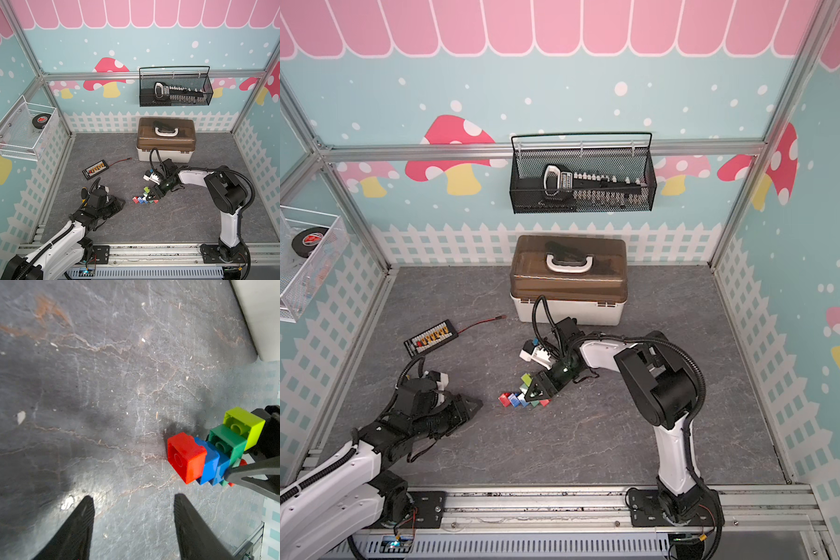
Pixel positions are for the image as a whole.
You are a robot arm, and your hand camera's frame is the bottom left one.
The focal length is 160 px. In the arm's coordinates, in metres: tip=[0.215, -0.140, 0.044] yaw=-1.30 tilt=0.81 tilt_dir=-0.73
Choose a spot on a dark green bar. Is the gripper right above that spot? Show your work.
Dark green bar: pixel (227, 442)
Going straight down, the gripper lands at: (103, 484)
Error right in the image ≈ 0.124 m
Error up in the image ≈ 0.018 m
Image right, in the arm's axes = (cos(yaw), sin(yaw)) = (cos(-1.30), sin(-1.30)) = (0.267, -0.964)
Image up, in the arm's axes = (-sin(yaw), cos(yaw)) = (0.964, 0.267)
Move = error right × image right + error up × image up = 0.124 × (0.267, -0.964) + 0.018 × (0.964, 0.267) = (0.050, -0.115) m
Goal = tip + move = (0.215, -0.140) + (0.050, -0.115) = (0.265, -0.255) m
Distance to move = √(0.050² + (-0.115)²) = 0.125 m
Lined up (within 0.02 m)? 0.125 ≥ 0.02, so no
